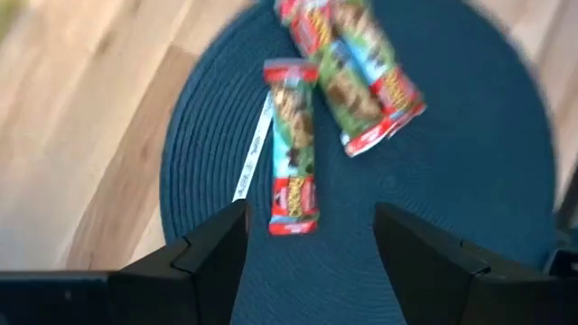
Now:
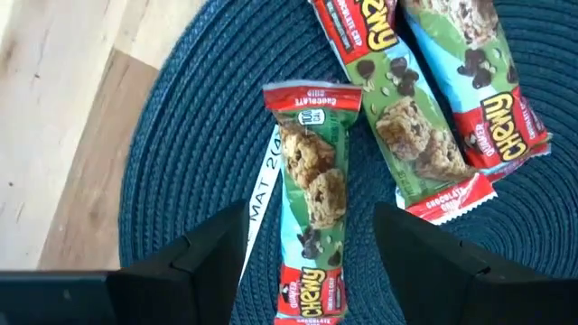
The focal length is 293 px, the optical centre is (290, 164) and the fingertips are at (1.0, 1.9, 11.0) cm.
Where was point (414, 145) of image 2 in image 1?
[349, 97]
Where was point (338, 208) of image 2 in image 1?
[309, 134]
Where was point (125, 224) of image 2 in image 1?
[166, 156]
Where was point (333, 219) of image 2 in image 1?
[307, 142]
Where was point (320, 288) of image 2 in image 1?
[300, 191]
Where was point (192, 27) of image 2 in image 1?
[222, 34]
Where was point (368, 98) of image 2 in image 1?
[322, 72]
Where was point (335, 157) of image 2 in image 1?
[306, 104]
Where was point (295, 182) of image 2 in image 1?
[283, 118]
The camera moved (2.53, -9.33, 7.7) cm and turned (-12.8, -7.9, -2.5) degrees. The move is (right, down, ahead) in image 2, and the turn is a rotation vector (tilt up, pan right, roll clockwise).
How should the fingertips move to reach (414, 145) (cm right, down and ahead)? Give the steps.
Same point in image 1: (349, 97)
Lens distortion: small
Without the rotation = (349, 97) rotated by (12.8, 7.9, 2.5) degrees = (404, 23)
Disparity in y = 23 - 145 = -122 px
Pixels from centre = 23 - 164 = -141 px
Depth = (focal length * move down - pixels from centre * move ahead) / disparity = (293 * (-9.33) - (-141) * 7.7) / (-122) = (-2733.69 - (-1085.7)) / (-122) = -1647.99 / (-122) = 13.5 cm
Right of the camera = (x - centre x) * depth / focal length = (414 - 290) * 13.5 / 293 = 5.7 cm
Down from the camera = (y - centre y) * depth / focal length = (145 - 164) * 13.5 / 293 = -0.9 cm
From the fingertips = (right, down, depth) - fingertips = (5.7, -0.9, 13.5) - (1.0, 1.9, 11.0) = (4.7, -2.8, 2.5) cm
If I closed now, would that point be between the fingertips? no
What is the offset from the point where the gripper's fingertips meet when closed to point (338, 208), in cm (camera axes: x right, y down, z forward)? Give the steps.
Same point in image 1: (309, 134)
Lens distortion: small
Without the rotation = (309, 134) rotated by (12.8, 7.9, 2.5) degrees = (355, 66)
Disparity in y = 66 - 208 = -142 px
Pixels from centre = 66 - 164 = -98 px
Depth = (focal length * move down - pixels from centre * move ahead) / disparity = (293 * (-9.33) - (-98) * 7.7) / (-142) = (-2733.69 - (-754.6)) / (-142) = -1979.09 / (-142) = 13.9 cm
Right of the camera = (x - centre x) * depth / focal length = (338 - 290) * 13.9 / 293 = 2.3 cm
Down from the camera = (y - centre y) * depth / focal length = (208 - 164) * 13.9 / 293 = 2.1 cm
From the fingertips = (right, down, depth) - fingertips = (2.3, 2.1, 13.9) - (1.0, 1.9, 11.0) = (1.3, 0.2, 2.9) cm
If I closed now, would that point be between the fingertips? no
